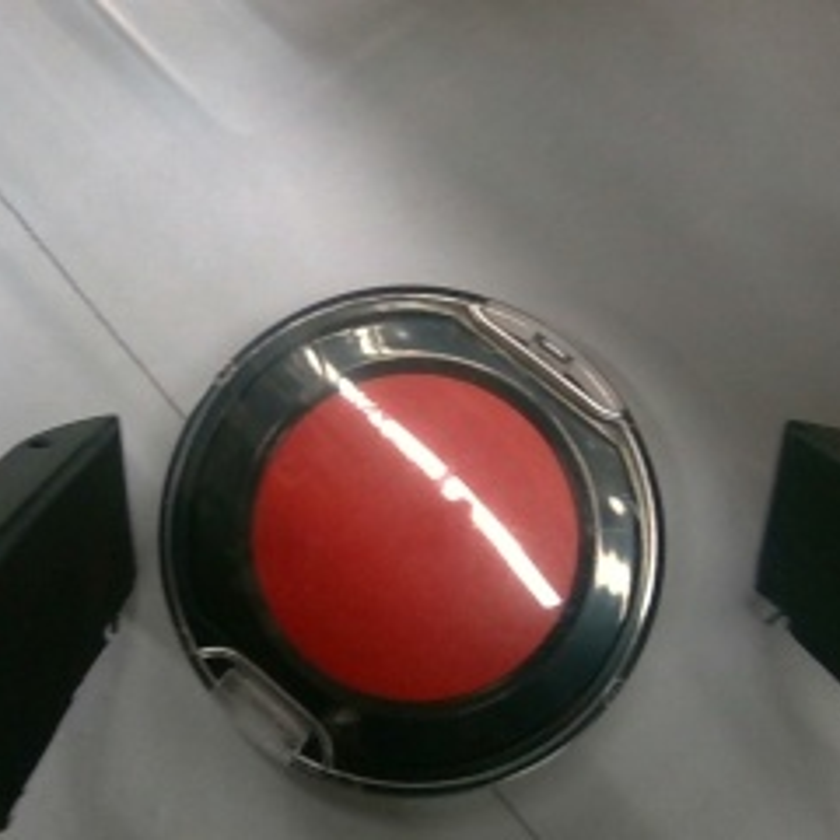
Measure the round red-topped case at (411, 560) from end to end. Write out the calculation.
Physical size: about 6.2 cm
Endpoints: (411, 288), (411, 792)
Apparent size = 792 - 288 = 504 px
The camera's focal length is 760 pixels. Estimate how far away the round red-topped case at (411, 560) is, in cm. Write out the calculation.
Distance = focal length * physical size / apparent size = 760 * 6.2 / 504 = 9.3 cm
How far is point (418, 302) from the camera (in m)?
0.100
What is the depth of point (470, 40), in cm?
11.7
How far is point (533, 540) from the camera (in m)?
0.094
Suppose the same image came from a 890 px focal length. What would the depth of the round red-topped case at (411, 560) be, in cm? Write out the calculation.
Distance = focal length * physical size / apparent size = 890 * 6.2 / 504 = 10.9 cm
